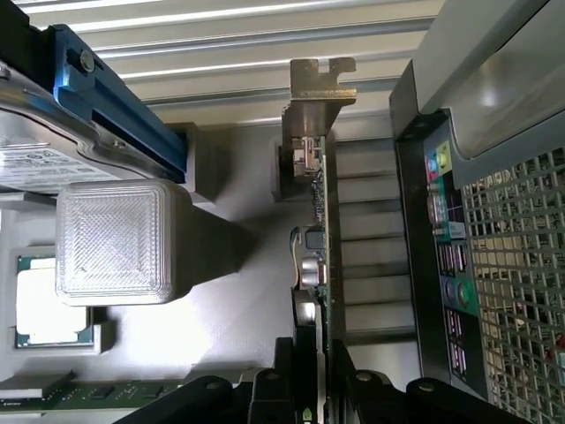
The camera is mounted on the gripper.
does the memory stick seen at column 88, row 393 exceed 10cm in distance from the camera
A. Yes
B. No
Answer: A
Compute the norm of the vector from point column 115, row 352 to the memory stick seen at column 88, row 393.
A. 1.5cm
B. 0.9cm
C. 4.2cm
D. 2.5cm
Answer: D
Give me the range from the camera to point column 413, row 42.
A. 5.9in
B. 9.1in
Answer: B
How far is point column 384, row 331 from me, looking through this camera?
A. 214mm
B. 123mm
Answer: A
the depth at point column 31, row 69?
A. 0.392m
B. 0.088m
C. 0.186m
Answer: B
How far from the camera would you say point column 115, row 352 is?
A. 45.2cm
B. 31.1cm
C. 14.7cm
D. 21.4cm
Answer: D
